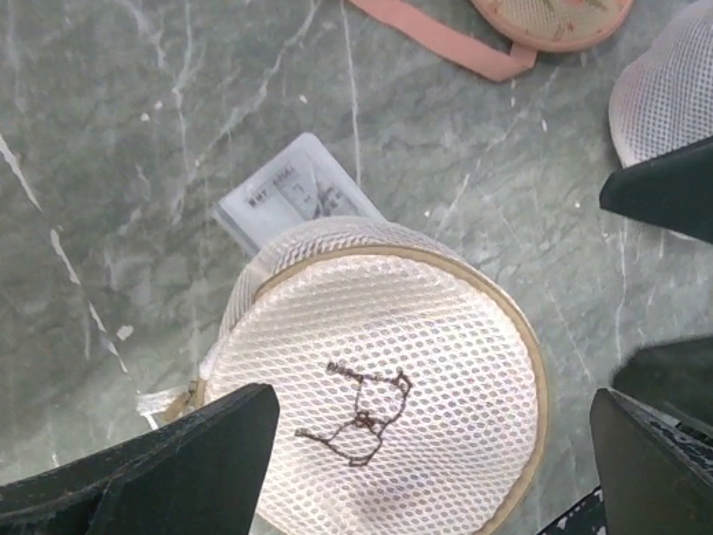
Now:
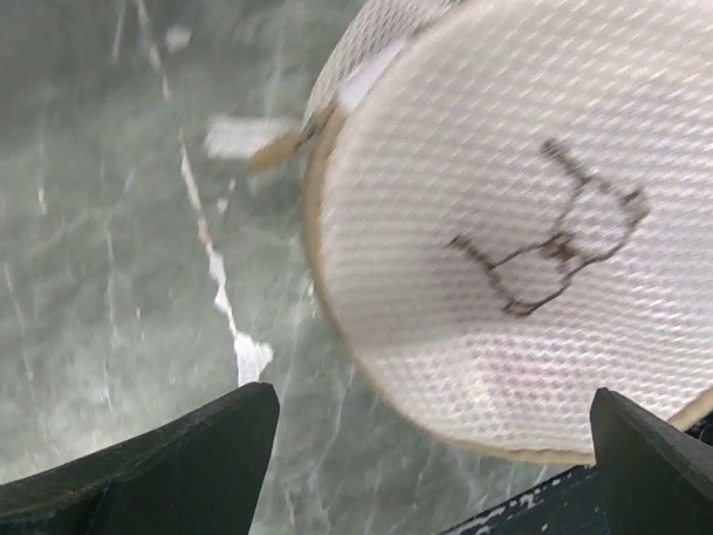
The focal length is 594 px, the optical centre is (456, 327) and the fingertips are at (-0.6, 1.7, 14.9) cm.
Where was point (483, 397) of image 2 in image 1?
[357, 525]
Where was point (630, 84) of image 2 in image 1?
[368, 319]
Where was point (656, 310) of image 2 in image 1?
[447, 442]
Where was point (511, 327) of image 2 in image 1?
[358, 475]
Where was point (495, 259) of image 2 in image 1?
[327, 437]
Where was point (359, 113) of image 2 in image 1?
[211, 379]
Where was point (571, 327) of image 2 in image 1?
[397, 465]
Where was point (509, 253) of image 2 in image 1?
[334, 431]
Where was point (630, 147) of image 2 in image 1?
[383, 352]
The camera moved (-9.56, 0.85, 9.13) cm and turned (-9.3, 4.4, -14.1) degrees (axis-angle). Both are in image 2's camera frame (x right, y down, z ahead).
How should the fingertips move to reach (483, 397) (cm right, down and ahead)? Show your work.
Match in image 1: (357, 525)
Lens distortion: small
With the camera's turn undone = (357, 525) rotated by (9.3, -4.4, 14.1) degrees = (281, 391)
Parallax in x = 281 - 483 = -202 px
Pixels from centre = 281 - 456 = -175 px
Depth = (focal length * move right - pixels from centre * move ahead) / parallax = (594 * (-9.56) - (-175) * 9.13) / (-202) = (-5678.64 - (-1597.75)) / (-202) = -4080.89 / (-202) = 20.2 cm
Right of the camera = (x - centre x) * depth / focal length = (483 - 456) * 20.2 / 594 = 0.9 cm
Down from the camera = (y - centre y) * depth / focal length = (397 - 327) * 20.2 / 594 = 2.4 cm
Offset = (right, down, depth) - fingertips = (0.9, 2.4, 20.2) - (-0.6, 1.7, 14.9) = (1.5, 0.7, 5.3) cm
Between the fingers? no
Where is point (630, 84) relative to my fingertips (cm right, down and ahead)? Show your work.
Match in image 1: (368, 319)
Lens distortion: small
With the camera's turn undone = (368, 319) rotated by (9.3, -4.4, 14.1) degrees = (336, 194)
Parallax in x = 336 - 630 = -294 px
Pixels from centre = 336 - 456 = -120 px
Depth = (focal length * move right - pixels from centre * move ahead) / parallax = (594 * (-9.56) - (-120) * 9.13) / (-294) = (-5678.64 - (-1095.6)) / (-294) = -4583.04 / (-294) = 15.6 cm
Right of the camera = (x - centre x) * depth / focal length = (630 - 456) * 15.6 / 594 = 4.6 cm
Down from the camera = (y - centre y) * depth / focal length = (84 - 327) * 15.6 / 594 = -6.4 cm
Offset = (right, down, depth) - fingertips = (4.6, -6.4, 15.6) - (-0.6, 1.7, 14.9) = (5.2, -8.1, 0.7) cm
Between the fingers? no
